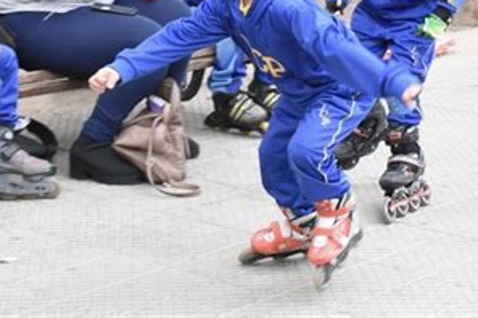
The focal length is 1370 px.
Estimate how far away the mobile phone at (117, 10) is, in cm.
597.7
